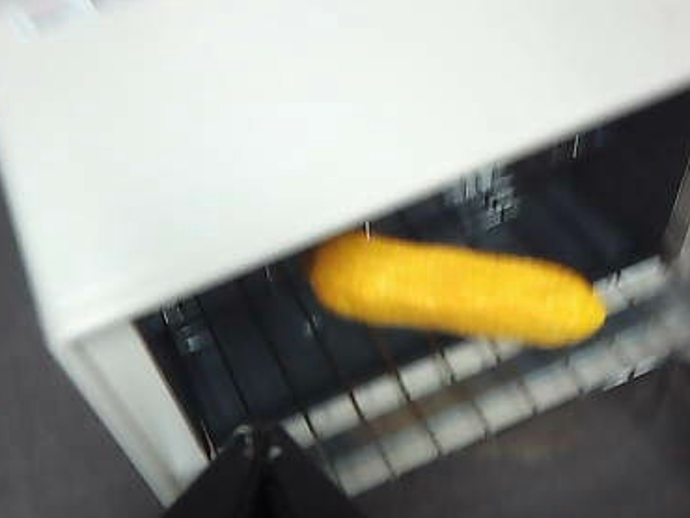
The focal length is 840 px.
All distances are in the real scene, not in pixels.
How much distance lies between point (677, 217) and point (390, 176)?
0.594 ft

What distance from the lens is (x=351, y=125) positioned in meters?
0.321

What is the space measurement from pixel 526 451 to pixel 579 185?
0.491 ft

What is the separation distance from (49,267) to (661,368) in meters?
0.333

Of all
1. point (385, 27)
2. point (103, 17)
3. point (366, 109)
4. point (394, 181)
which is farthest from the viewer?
point (103, 17)

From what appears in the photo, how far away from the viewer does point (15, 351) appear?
20.64 inches

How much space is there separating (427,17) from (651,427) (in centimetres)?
24.5

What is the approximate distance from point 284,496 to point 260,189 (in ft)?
0.698

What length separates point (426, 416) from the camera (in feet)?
1.447

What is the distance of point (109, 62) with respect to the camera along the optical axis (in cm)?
36.5

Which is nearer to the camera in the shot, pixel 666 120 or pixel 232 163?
pixel 232 163

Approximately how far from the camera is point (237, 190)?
307mm

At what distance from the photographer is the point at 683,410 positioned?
1.505 feet

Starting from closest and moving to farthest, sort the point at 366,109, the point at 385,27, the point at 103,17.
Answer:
the point at 366,109
the point at 385,27
the point at 103,17

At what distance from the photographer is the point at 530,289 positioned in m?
0.374

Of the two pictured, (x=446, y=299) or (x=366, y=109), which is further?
(x=446, y=299)

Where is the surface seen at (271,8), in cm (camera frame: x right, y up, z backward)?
(-3.2, 11.0, -37.4)

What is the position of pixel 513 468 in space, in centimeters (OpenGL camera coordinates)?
(8.7, -10.9, -44.8)

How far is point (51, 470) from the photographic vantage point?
470 mm

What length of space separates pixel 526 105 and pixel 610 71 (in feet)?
0.109

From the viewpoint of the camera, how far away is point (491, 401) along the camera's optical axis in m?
0.455

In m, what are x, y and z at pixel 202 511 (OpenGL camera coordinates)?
(-0.017, -0.030, -0.097)

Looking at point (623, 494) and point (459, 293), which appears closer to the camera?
point (459, 293)
